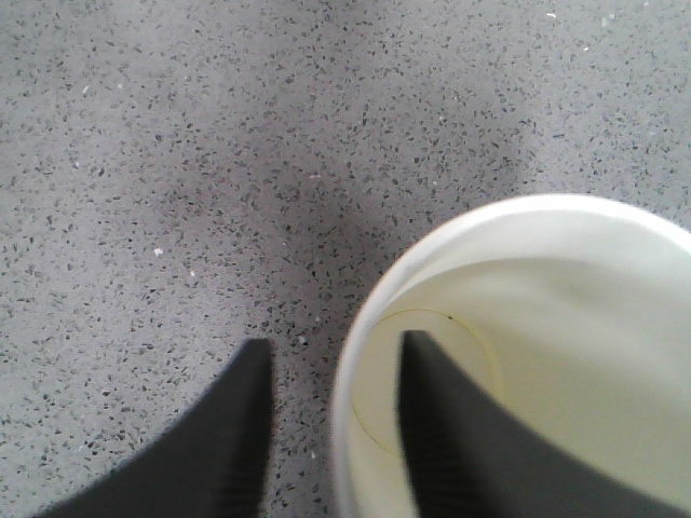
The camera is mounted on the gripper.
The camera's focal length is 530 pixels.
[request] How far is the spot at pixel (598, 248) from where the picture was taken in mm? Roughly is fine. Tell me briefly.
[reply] Somewhere near 110 millimeters.
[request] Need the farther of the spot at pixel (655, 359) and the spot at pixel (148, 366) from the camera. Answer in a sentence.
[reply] It would be the spot at pixel (148, 366).
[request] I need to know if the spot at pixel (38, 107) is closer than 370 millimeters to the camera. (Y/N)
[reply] Y.
